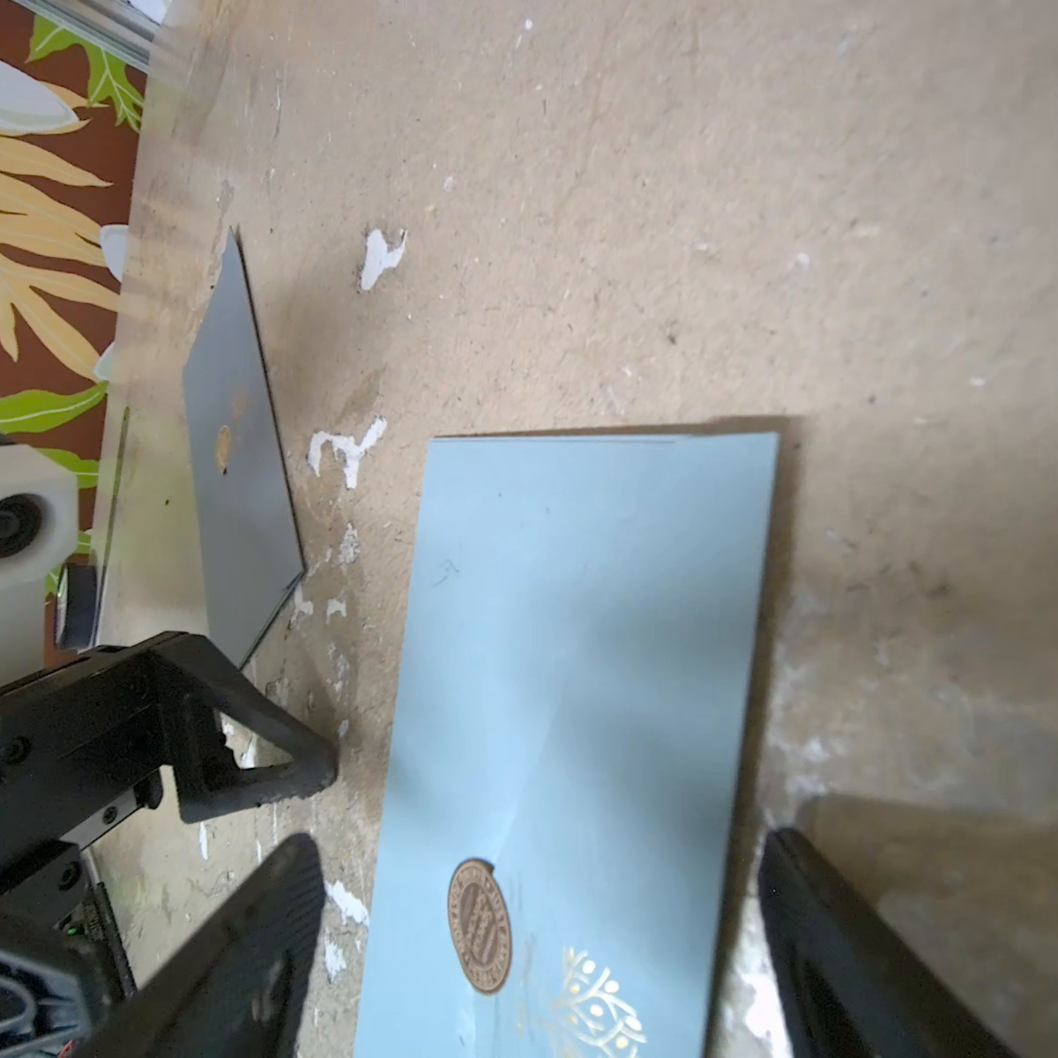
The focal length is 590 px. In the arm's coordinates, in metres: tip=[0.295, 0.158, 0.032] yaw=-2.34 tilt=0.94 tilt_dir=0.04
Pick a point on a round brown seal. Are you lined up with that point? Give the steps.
Round brown seal: at (480, 927)
Where the gripper would land if lowered vertically: (643, 823)
Gap right in the picture ≈ -0.049 m
Gap up in the picture ≈ -0.033 m
Picture right, in the arm's axes = (cos(yaw), sin(yaw)) = (cos(-2.34), sin(-2.34)) = (-0.696, -0.718)
Picture up, in the arm's axes = (-sin(yaw), cos(yaw)) = (0.718, -0.696)
Move = gap right · picture right + gap up · picture up = -0.049 · (-0.696, -0.718) + (-0.033) · (0.718, -0.696) = (0.010, 0.058) m
Target = tip + move = (0.295, 0.158) + (0.010, 0.058) = (0.305, 0.216) m
Length of the move = √(0.010² + 0.058²) = 0.059 m
Lined up (within 0.02 m)? 0.059 ≥ 0.02, so no
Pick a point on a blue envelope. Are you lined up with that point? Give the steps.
Blue envelope: at (592, 545)
Where the gripper would land if lowered vertically: (643, 823)
Gap right in the picture ≈ -0.014 m
Gap up in the picture ≈ 0.052 m
Picture right, in the arm's axes = (cos(yaw), sin(yaw)) = (cos(-2.34), sin(-2.34)) = (-0.696, -0.718)
Picture up, in the arm's axes = (-sin(yaw), cos(yaw)) = (0.718, -0.696)
Move = gap right · picture right + gap up · picture up = -0.014 · (-0.696, -0.718) + 0.052 · (0.718, -0.696) = (0.047, -0.026) m
Target = tip + move = (0.295, 0.158) + (0.047, -0.026) = (0.342, 0.132) m
Length of the move = √(0.047² + (-0.026)²) = 0.054 m
Lined up (within 0.02 m)? 0.054 ≥ 0.02, so no
